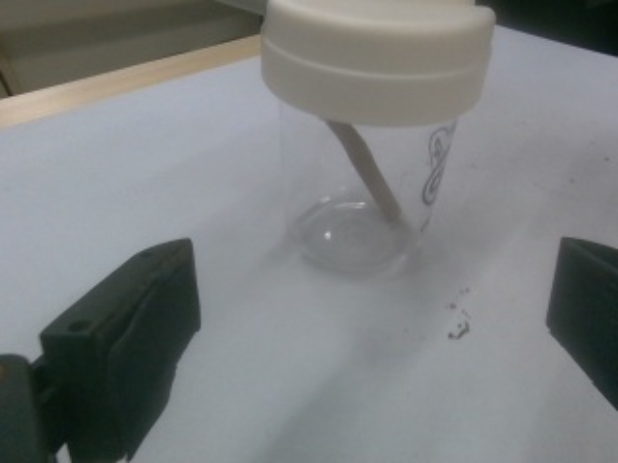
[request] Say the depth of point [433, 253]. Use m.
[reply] Close to 0.213 m.
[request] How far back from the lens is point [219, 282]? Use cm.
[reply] The depth is 19.9 cm.
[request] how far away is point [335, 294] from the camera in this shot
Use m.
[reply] Somewhere near 0.194 m.
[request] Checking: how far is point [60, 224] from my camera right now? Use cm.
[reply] Point [60, 224] sits about 22.7 cm away.
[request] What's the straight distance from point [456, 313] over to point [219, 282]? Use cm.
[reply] ~11.0 cm
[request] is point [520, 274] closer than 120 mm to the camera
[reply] No
